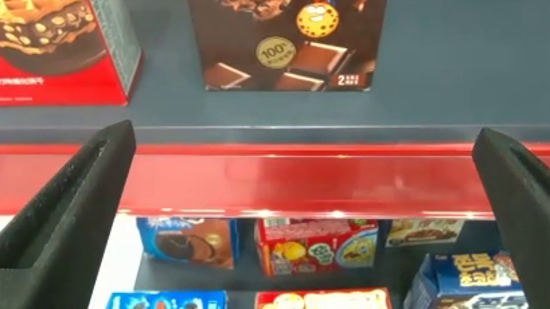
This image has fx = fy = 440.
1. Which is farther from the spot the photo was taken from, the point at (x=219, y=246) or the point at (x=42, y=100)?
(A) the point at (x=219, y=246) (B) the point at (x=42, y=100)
(A)
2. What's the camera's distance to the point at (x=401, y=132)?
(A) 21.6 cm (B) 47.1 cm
(A)
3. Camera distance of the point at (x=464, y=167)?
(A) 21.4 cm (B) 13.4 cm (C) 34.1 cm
(A)
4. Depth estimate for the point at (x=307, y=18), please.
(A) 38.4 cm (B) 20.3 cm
(B)
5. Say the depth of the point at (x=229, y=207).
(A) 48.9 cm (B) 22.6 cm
(B)
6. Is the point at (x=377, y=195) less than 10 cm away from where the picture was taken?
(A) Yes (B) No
(B)
